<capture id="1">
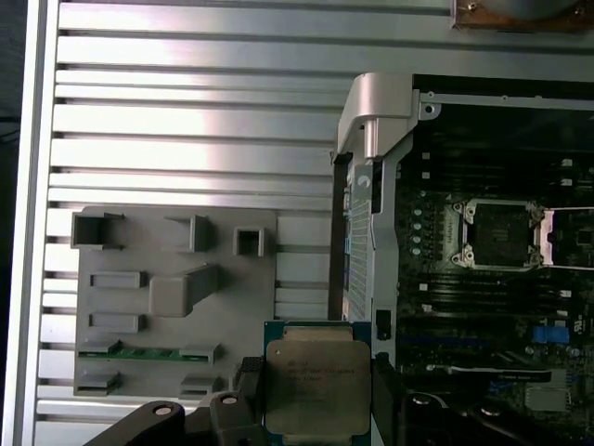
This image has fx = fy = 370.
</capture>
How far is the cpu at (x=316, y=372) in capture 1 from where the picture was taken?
14.9 centimeters

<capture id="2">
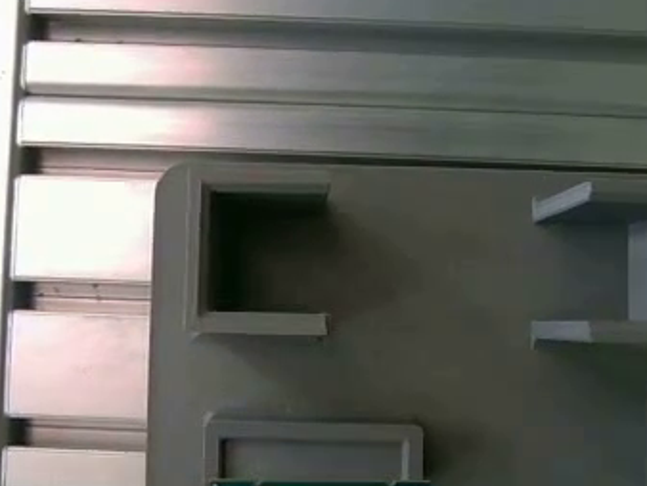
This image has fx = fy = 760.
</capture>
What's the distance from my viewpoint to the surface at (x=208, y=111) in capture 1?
42.0 centimeters

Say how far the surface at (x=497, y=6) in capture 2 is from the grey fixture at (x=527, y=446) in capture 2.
12.9 centimeters

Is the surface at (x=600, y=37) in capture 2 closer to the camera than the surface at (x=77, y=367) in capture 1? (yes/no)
yes

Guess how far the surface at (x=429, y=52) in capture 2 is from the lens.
23.2 centimeters

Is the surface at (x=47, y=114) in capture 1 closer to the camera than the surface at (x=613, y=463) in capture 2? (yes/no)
no

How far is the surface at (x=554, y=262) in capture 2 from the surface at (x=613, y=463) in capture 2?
5.9 centimeters

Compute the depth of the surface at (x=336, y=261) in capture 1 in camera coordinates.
39.3 centimeters

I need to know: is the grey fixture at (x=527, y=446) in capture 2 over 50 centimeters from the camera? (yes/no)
no

